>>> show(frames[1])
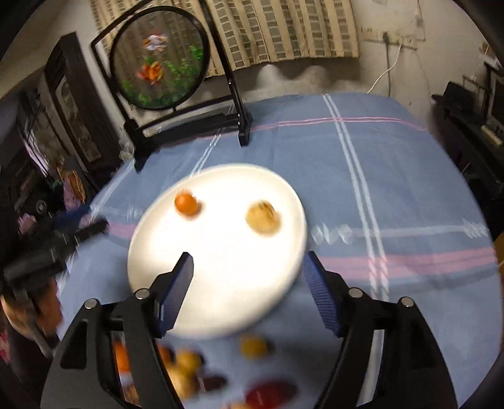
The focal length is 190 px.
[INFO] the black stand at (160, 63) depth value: 0.339 metres.
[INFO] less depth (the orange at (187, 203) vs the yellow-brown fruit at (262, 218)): The yellow-brown fruit.
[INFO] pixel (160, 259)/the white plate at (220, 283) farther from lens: Pixel (160, 259).
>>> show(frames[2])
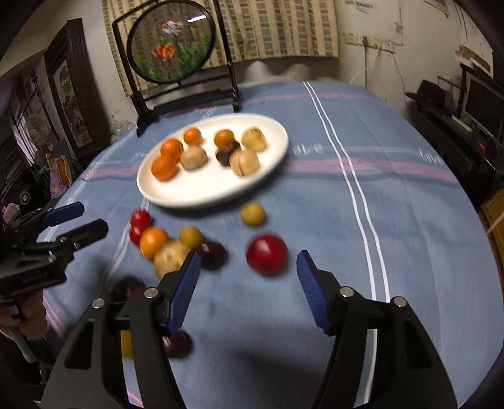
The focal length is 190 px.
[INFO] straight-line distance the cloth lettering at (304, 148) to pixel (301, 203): 0.121 metres.
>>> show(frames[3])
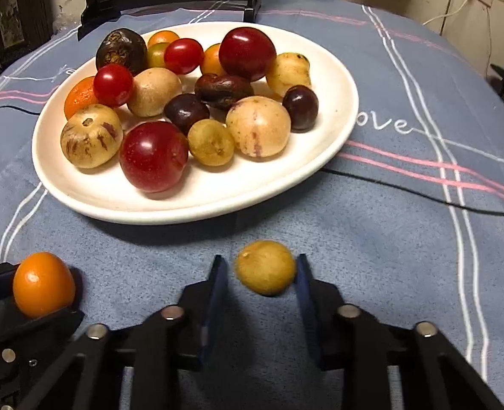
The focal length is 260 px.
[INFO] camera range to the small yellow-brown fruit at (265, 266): 0.109 metres.
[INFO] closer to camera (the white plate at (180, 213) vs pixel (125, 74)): The white plate at (180, 213).
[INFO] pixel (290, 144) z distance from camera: 0.166 metres.
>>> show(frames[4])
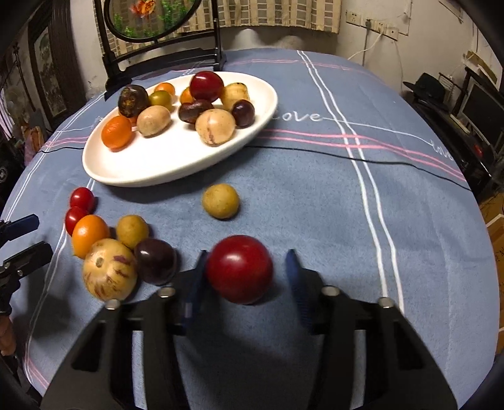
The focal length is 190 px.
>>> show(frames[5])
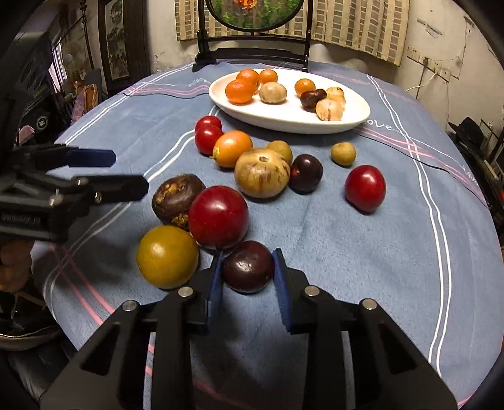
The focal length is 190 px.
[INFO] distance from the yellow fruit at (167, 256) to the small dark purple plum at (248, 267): 0.045 metres.
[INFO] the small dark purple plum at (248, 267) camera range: 0.103 metres.
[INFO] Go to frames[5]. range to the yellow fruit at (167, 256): 0.095 metres.
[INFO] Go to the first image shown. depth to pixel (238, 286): 0.205 metres.
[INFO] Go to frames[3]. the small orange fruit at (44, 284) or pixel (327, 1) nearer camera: The small orange fruit at (44, 284).
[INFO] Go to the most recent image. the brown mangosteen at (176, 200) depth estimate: 0.132 metres.
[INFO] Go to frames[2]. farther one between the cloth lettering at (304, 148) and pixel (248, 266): The cloth lettering at (304, 148).
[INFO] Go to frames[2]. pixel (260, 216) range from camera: 0.204 metres.
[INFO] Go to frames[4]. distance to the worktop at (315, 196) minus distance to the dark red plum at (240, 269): 0.059 metres.
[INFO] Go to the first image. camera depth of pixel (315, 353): 0.136 metres.
